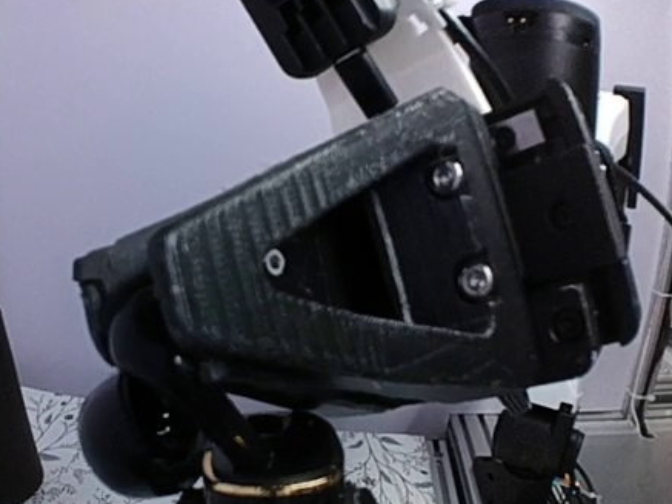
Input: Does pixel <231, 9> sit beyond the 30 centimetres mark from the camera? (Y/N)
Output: Y.
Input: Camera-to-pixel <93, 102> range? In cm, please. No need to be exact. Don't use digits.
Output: Sixty-four centimetres.
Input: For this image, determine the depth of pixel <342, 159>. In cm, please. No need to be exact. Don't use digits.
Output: Eight centimetres.
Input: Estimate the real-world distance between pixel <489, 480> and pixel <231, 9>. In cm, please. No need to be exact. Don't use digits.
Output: Sixty-five centimetres.
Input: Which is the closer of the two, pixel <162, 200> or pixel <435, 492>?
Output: Pixel <435, 492>.
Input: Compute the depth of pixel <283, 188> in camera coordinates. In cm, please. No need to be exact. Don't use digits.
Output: Seven centimetres.
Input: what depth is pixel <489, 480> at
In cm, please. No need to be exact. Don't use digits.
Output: Fifty-six centimetres.
